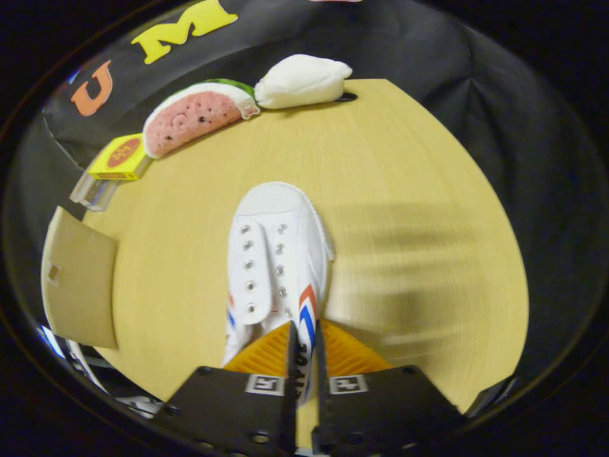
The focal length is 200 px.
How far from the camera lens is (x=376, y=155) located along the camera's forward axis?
0.758 ft

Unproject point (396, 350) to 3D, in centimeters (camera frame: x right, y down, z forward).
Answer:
(7.4, 11.2, 12.4)

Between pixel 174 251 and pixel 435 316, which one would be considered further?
pixel 174 251

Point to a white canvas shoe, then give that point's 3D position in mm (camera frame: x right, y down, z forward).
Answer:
(273, 254), at (-25, 23, 157)

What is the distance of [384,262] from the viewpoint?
6.48 inches

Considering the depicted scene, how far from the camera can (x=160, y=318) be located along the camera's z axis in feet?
0.599

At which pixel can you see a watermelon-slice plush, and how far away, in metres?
(195,117), 0.311 metres

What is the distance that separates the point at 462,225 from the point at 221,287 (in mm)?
254

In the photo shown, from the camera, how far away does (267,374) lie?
73 mm

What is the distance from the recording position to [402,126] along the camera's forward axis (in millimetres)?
258

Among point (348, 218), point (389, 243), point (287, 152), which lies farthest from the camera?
point (287, 152)

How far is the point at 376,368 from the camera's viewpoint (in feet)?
0.242

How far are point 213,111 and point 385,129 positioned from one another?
32.6cm

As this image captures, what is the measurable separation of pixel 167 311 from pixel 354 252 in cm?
23.0

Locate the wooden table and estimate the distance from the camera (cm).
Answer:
(406,190), 19.5 cm

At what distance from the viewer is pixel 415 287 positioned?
0.481 feet

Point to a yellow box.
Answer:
(122, 158)

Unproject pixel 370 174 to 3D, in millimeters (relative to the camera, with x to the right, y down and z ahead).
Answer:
(74, -70, 216)

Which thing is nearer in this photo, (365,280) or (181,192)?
(365,280)

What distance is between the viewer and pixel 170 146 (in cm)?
35.7

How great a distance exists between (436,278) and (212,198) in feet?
0.926
